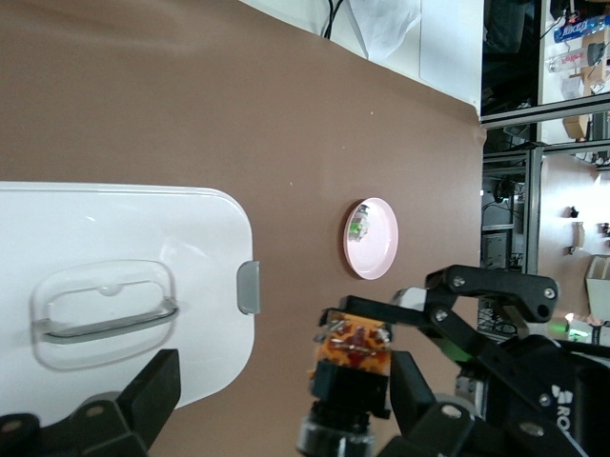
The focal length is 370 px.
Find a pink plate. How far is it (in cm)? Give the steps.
Location: (372, 254)
Edge pixels: (371, 198), (371, 279)
Span in pixels = 279 − 198 = 81 px
True span ≈ 18.1 cm
Depth = focal length × true span ÷ span in pixels = 370 × 18.1 ÷ 81 = 82.7 cm
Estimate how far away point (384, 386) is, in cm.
15.9
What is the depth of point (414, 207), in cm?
95.3
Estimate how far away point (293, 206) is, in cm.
68.1
